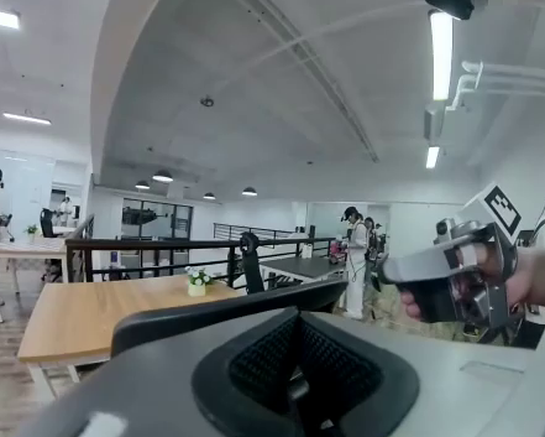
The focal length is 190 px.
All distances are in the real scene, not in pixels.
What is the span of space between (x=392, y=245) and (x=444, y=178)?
7.745 ft

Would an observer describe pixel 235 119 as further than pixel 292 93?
Yes

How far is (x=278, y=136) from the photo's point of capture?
14.961 ft

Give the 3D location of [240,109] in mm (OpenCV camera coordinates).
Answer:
(-696, -2227, 3527)

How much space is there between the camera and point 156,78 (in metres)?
2.547

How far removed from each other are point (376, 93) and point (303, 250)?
2.847 metres

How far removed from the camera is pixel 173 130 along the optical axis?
4.331 metres

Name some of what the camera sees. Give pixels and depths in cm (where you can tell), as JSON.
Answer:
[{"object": "wooden desk", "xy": [87, 322]}, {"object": "small flower pot", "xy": [194, 282], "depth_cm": 110.2}]

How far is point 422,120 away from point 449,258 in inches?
161.98

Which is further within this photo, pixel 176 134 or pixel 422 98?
pixel 176 134

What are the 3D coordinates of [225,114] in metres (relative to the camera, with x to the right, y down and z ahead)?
(-1.047, -2.228, 3.713)

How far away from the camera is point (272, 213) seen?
6.075m

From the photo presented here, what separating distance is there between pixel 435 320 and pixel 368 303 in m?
3.240

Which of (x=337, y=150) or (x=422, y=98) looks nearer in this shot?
(x=422, y=98)

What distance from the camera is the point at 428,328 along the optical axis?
175.1 centimetres

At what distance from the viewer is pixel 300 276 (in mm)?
1926

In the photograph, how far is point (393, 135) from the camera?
135.20 inches

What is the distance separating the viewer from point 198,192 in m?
6.686
